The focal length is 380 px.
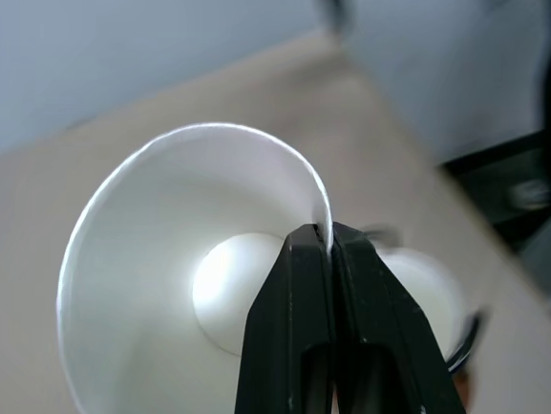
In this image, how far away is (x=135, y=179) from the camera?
9.8cm

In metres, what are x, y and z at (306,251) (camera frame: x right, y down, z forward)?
(0.006, 0.009, 0.074)

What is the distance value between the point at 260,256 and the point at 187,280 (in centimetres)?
2.9

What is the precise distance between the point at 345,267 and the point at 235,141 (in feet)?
0.145

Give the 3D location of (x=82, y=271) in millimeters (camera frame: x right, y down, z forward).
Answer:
(-48, 16, 93)

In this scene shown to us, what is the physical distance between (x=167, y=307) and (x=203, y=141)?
0.214 feet

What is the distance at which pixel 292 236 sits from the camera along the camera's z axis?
0.081m

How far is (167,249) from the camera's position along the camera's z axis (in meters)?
0.128

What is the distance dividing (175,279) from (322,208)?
0.074 meters

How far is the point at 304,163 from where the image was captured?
0.085 m

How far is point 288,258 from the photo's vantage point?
0.072 meters

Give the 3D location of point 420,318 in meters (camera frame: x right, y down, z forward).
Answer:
(0.024, 0.019, 0.062)

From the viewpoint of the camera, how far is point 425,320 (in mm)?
62

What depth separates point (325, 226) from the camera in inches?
3.29

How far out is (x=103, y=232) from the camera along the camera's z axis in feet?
0.321

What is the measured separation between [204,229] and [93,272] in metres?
0.049

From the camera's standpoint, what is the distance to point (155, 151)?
3.80 inches
